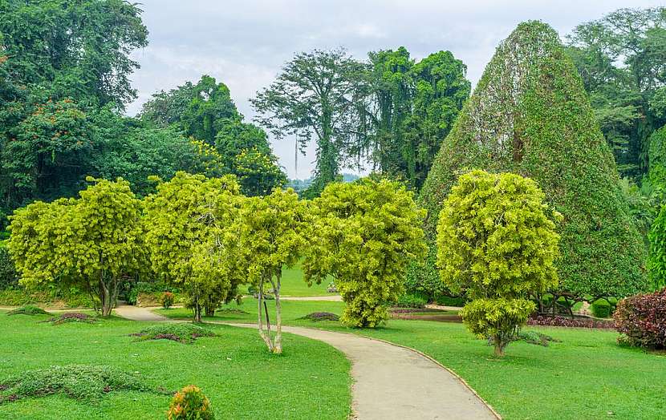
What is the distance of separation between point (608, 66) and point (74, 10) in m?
48.2

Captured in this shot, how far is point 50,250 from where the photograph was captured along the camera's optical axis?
23.2 m

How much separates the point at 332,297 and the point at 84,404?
3101cm

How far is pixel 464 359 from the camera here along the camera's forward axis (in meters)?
15.4

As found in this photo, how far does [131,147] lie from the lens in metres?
43.4

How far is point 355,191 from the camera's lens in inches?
862

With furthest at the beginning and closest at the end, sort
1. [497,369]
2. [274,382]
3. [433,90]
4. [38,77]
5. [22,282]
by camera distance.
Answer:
1. [433,90]
2. [38,77]
3. [22,282]
4. [497,369]
5. [274,382]

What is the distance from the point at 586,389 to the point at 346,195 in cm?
1177

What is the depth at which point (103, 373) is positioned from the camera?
1103 centimetres

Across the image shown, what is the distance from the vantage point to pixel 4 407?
9016mm

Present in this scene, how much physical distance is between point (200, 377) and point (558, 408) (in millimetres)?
6844

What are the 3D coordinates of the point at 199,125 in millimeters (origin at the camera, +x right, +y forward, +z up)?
(-13914, 61594, 8817)

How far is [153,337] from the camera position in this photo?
17.1 meters

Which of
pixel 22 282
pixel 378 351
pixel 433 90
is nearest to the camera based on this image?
pixel 378 351

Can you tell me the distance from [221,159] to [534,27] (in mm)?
32652

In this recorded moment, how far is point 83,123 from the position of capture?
3959 centimetres

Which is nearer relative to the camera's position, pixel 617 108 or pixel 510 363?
pixel 510 363

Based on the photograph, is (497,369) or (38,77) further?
(38,77)

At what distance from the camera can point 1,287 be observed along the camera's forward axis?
31.8m

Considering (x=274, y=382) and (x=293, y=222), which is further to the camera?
(x=293, y=222)

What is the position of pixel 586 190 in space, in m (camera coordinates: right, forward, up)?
(10.75, 25.11, 0.83)

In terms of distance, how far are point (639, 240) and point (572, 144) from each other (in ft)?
16.5

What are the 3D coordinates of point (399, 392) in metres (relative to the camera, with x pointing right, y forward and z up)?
(1.28, 11.43, -3.53)
